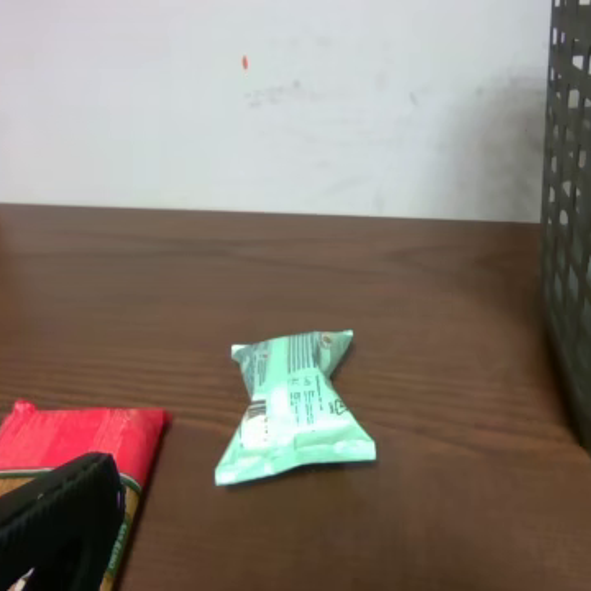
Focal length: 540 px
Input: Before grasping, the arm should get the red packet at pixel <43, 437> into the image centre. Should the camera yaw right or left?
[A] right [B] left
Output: [B] left
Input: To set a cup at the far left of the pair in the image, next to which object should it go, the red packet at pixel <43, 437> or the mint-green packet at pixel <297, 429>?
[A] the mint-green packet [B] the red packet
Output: [B] the red packet
